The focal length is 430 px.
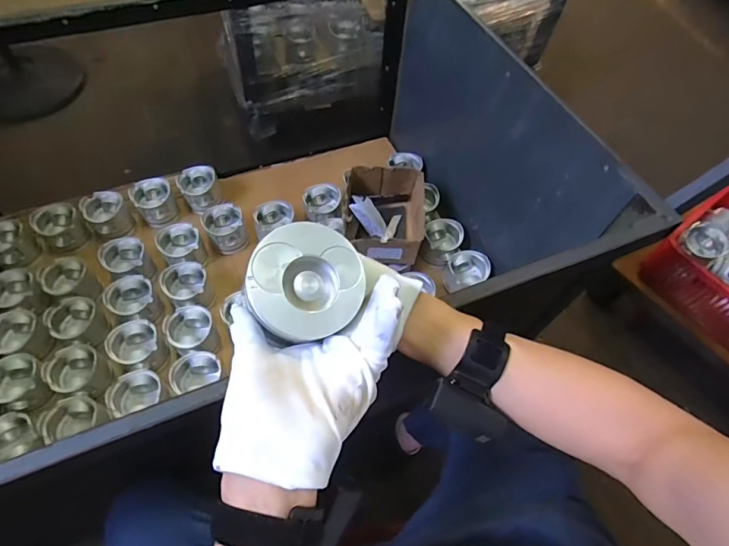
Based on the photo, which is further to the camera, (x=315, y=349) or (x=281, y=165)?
(x=281, y=165)

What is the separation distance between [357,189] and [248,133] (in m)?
0.55

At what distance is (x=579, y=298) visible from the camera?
3.714 ft

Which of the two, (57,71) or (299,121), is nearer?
(299,121)

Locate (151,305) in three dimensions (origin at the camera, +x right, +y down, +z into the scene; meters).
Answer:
(-0.444, 0.067, 0.900)

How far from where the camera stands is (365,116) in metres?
1.43

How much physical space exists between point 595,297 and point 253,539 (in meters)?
1.10

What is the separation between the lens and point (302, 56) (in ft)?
4.24

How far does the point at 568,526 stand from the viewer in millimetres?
450

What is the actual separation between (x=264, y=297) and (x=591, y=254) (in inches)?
16.29

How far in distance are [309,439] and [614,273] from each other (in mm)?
1105

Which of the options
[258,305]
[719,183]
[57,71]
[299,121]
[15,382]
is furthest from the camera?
[57,71]

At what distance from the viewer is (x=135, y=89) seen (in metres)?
1.50

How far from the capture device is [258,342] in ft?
1.05

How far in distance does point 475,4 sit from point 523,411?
54.23 inches

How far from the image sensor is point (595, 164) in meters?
0.65

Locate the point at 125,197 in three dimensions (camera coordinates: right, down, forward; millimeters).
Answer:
(-565, -178, 1019)

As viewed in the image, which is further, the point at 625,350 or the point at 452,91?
the point at 625,350

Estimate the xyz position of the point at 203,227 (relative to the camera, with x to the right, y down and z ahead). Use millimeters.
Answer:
(-371, -105, 993)

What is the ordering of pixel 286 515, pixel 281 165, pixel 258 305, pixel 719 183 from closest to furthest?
pixel 286 515
pixel 258 305
pixel 719 183
pixel 281 165

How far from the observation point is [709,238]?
1044 mm

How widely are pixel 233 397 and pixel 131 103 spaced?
156.3cm

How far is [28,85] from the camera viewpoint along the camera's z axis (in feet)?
5.33
